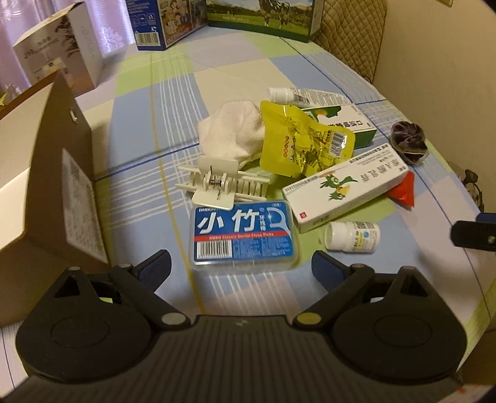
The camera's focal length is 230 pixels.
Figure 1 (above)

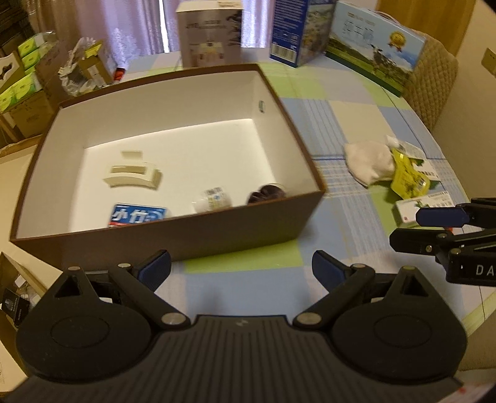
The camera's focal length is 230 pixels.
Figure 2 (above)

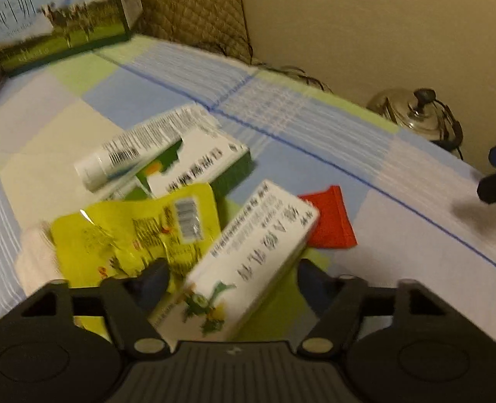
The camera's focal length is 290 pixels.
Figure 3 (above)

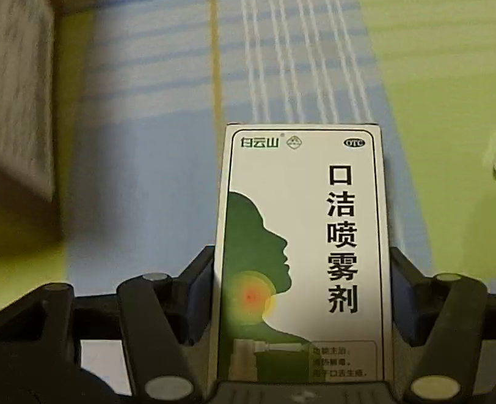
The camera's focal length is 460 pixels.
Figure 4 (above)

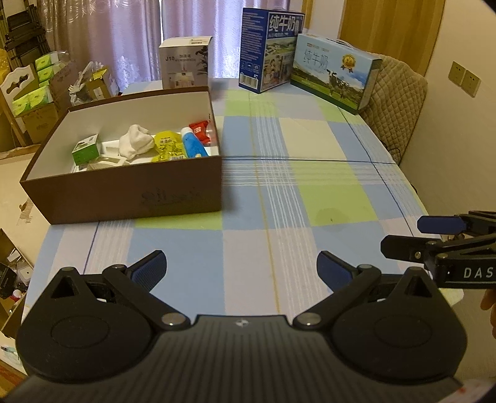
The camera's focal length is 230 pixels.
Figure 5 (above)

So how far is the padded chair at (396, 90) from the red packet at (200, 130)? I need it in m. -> 0.815 metres.
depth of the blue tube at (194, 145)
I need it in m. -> 0.434 metres.
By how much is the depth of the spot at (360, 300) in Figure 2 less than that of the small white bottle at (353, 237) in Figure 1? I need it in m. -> 0.094 metres.
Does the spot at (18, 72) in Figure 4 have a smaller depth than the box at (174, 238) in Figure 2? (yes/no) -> Yes.
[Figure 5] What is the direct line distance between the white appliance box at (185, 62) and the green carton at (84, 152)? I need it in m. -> 0.332 metres.
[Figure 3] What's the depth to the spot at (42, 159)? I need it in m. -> 0.246 metres.
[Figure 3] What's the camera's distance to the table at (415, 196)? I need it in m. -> 0.206 metres.
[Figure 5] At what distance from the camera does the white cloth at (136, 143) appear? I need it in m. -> 0.413 metres.
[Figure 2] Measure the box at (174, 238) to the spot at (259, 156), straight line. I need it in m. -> 0.204 metres.
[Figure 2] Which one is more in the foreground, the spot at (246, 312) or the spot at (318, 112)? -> The spot at (246, 312).
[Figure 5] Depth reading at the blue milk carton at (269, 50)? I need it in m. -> 0.572 metres.
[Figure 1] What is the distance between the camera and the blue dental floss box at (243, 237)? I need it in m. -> 0.166 metres.
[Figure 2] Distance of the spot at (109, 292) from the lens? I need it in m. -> 0.080 metres.
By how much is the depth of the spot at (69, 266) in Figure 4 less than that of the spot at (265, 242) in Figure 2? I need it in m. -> 0.090 metres.
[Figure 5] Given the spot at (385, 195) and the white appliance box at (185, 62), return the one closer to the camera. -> The spot at (385, 195).
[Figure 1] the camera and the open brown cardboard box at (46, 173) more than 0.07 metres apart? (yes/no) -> Yes.
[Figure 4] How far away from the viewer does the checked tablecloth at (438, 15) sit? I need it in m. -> 0.196 metres.
